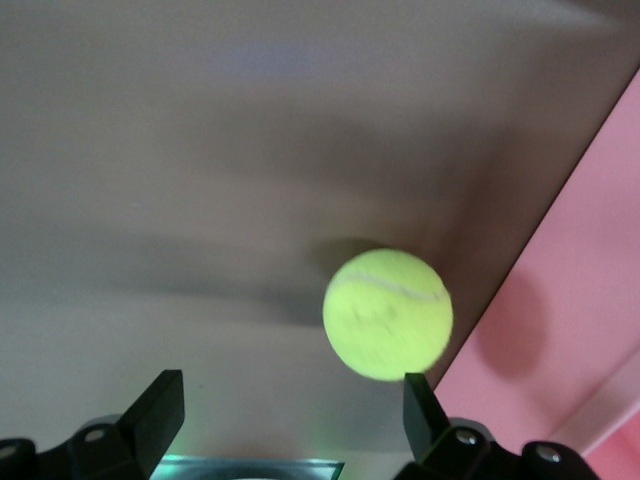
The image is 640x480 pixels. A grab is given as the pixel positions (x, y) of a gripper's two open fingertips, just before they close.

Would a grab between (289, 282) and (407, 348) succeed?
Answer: Yes

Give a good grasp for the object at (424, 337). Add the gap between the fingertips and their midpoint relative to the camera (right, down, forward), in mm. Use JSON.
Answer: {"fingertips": [[304, 318], [464, 294]], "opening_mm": 86, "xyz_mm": [33, 34, 204]}

